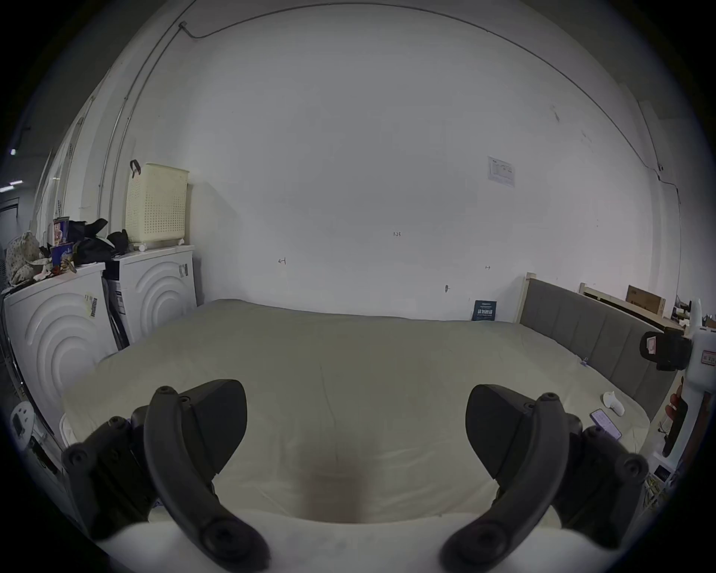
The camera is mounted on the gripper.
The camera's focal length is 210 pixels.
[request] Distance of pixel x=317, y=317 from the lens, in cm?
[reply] approximately 108.3 centimetres
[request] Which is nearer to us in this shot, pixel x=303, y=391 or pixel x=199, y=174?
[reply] pixel x=303, y=391
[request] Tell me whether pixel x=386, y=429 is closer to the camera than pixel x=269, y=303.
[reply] yes
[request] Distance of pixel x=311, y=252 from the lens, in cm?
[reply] approximately 115.2 centimetres
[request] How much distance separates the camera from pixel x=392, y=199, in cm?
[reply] approximately 108.1 centimetres
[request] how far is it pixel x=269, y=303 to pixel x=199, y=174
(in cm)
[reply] approximately 102.7 centimetres
